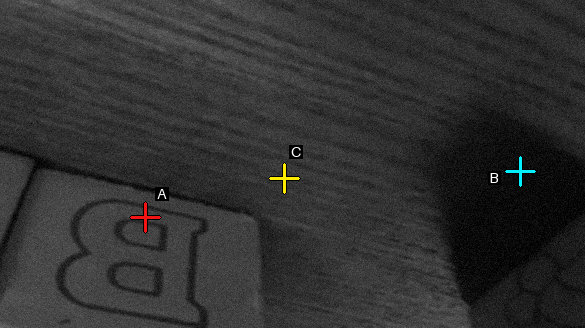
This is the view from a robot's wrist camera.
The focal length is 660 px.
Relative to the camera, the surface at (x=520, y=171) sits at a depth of 9.4 centimeters.
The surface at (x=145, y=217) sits 8.5 centimeters from the camera.
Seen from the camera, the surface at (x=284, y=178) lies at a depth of 9.2 centimeters.
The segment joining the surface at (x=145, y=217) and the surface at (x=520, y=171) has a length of 5.2 centimeters.
